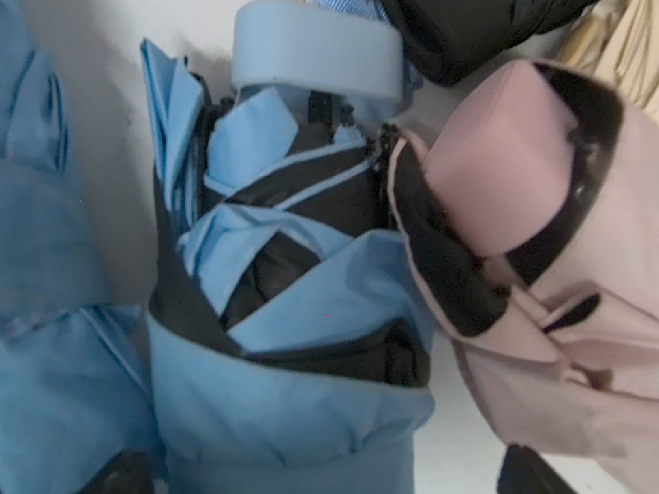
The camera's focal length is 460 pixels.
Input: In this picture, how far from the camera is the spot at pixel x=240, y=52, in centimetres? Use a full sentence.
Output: The spot at pixel x=240, y=52 has a depth from the camera of 12 cm.
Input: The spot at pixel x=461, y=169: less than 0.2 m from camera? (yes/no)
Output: yes
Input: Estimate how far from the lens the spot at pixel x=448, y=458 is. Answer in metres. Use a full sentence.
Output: The spot at pixel x=448, y=458 is at a depth of 0.15 m.
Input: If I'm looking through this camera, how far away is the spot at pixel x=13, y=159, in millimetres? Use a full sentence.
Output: Measured from the camera, the spot at pixel x=13, y=159 is 100 mm away.
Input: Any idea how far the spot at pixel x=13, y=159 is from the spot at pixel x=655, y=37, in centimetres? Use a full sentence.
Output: Taking depth into account, the spot at pixel x=13, y=159 and the spot at pixel x=655, y=37 are 17 cm apart.
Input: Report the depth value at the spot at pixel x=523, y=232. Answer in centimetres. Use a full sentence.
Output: The estimated depth of the spot at pixel x=523, y=232 from the camera is 10 cm.
